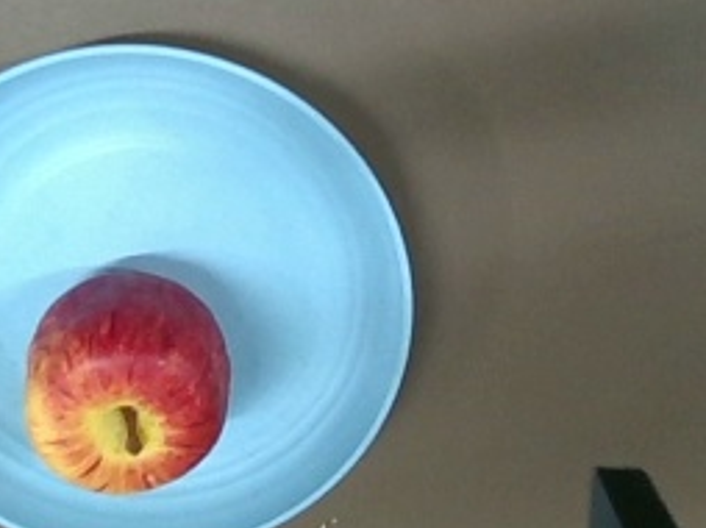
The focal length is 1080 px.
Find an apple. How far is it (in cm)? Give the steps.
Position in the image: (126, 368)
Opposite edges: (127, 270), (127, 493)
Size in pixels = 493 - 270 = 223 px
Physical size ≈ 7.5 cm
Distance = focal length * physical size / size in pixels = 1080 * 7.5 / 223 = 36.3 cm
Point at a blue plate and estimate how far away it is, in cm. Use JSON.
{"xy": [162, 159], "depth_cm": 39.2}
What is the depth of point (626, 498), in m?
0.138
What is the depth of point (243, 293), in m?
0.406
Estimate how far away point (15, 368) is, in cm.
41.2
